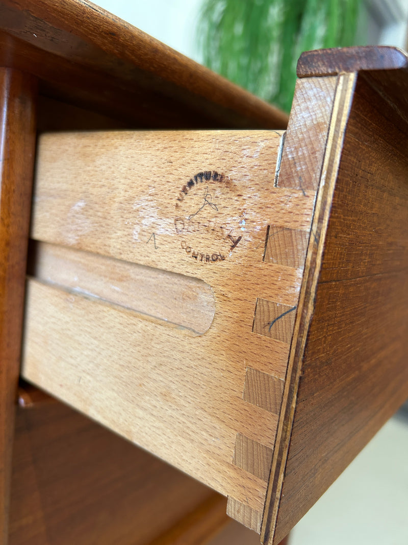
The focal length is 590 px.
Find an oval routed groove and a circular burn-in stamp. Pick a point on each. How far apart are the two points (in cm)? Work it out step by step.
Oval routed groove: at (126, 285), depth ≈ 22.1 cm
Circular burn-in stamp: at (210, 217), depth ≈ 18.8 cm
Difference in the image plane ≈ 3.8 cm
Depth difference = 22.1 - 18.8 = 3.3 cm
Distance = √(difference in the image plane² + depth difference²) = √(3.8² + 3.3²) = 5.0 cm
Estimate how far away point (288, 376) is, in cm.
17.4
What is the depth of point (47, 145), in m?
0.25
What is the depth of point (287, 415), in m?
0.17
